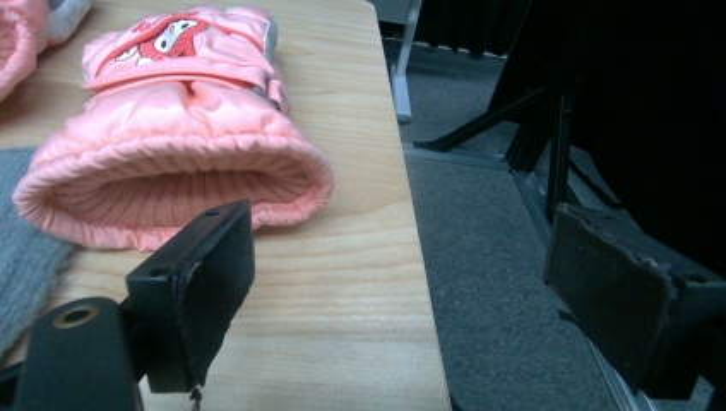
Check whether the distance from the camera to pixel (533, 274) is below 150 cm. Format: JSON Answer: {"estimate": true}
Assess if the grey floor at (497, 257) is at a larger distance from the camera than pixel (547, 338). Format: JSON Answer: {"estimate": true}
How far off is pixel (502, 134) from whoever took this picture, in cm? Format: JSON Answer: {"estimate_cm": 146.6}
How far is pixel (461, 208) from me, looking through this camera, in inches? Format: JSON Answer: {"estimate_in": 44.0}
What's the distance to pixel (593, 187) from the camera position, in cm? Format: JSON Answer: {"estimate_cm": 116.8}
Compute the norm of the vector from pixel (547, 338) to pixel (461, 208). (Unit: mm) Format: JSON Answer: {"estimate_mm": 422}
